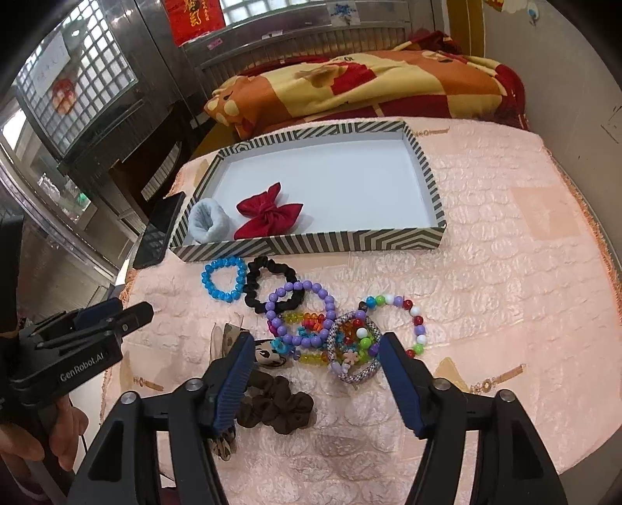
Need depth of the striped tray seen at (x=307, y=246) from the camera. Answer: Approximately 24.5 centimetres.
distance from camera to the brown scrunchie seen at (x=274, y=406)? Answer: Approximately 17.1 centimetres.
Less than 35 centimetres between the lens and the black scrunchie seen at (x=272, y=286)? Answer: Yes.
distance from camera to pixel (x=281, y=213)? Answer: Approximately 27.4 centimetres.
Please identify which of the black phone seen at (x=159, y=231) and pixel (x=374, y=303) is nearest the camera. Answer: Pixel (x=374, y=303).
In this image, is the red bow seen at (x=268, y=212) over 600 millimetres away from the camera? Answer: No.
